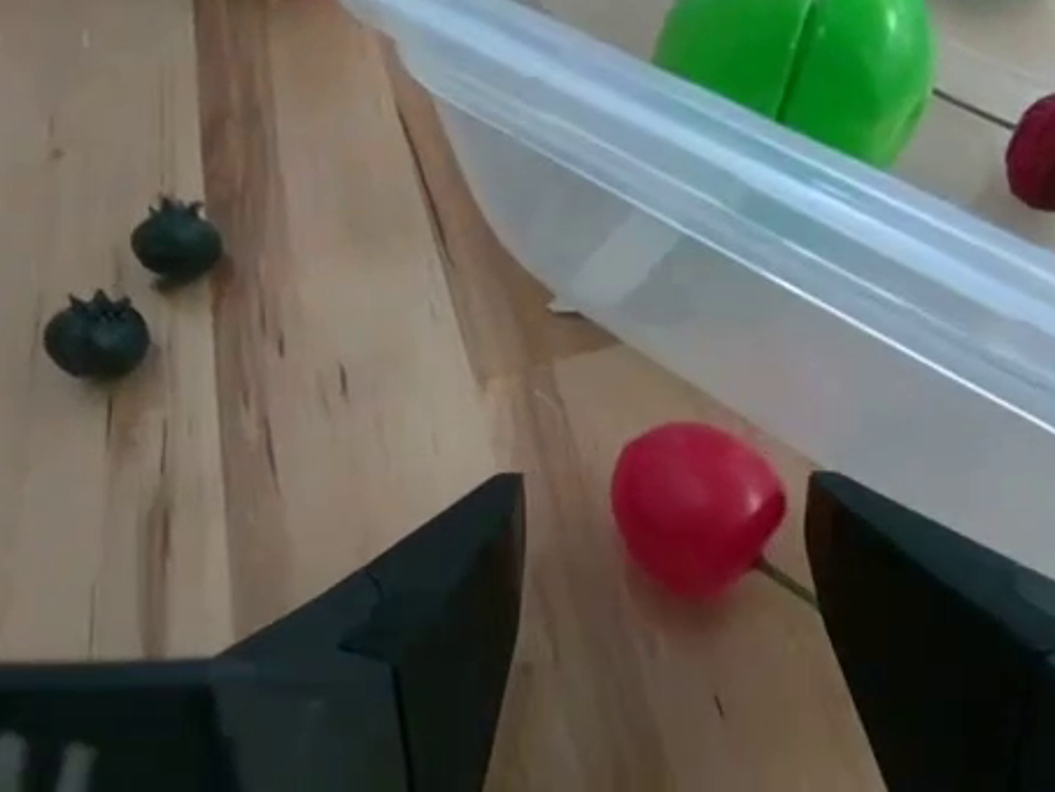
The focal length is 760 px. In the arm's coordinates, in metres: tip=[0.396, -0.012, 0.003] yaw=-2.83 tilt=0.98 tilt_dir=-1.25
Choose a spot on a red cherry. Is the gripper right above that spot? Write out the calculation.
Red cherry: at (695, 485)
Going straight down, the gripper lands at: (669, 504)
Error right in the picture ≈ 0.004 m
Error up in the picture ≈ 0.002 m
Picture right, in the arm's axes = (cos(yaw), sin(yaw)) = (cos(-2.83), sin(-2.83)) = (-0.952, -0.307)
Picture up, in the arm's axes = (-sin(yaw), cos(yaw)) = (0.307, -0.952)
Move = error right × picture right + error up × picture up = 0.004 × (-0.952, -0.307) + 0.002 × (0.307, -0.952) = (-0.003, -0.003) m
Target = tip + move = (0.396, -0.012) + (-0.003, -0.003) = (0.393, -0.015) m
Distance to move = √((-0.003)² + (-0.003)²) = 0.004 m
Lined up (within 0.02 m)? 0.004 < 0.02, so yes
